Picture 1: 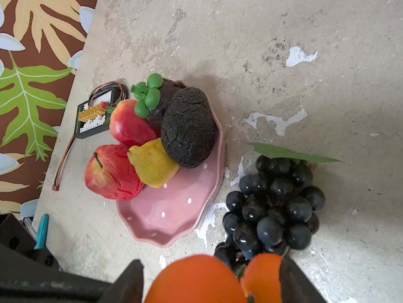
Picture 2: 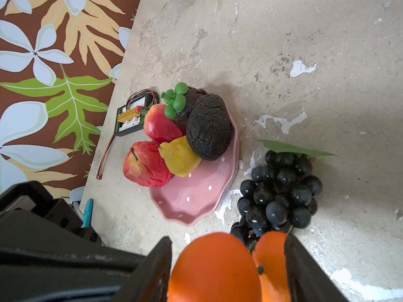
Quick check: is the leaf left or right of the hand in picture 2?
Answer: right
